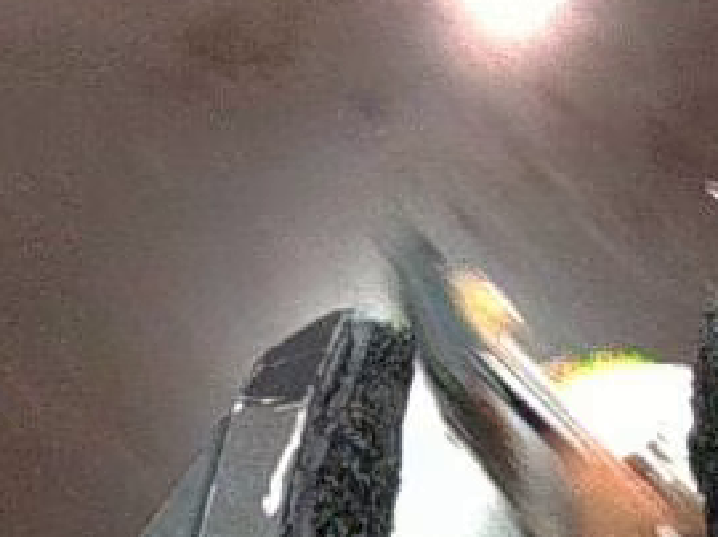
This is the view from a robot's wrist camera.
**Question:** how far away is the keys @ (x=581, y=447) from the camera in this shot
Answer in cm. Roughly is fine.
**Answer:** 21

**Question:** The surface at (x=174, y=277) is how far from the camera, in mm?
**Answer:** 250

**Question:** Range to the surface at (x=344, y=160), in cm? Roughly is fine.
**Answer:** 27

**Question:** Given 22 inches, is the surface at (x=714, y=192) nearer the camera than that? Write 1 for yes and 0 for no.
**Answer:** 1

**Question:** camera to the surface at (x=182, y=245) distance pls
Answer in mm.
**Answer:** 256

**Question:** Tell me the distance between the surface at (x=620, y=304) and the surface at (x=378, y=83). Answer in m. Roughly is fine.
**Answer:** 0.09

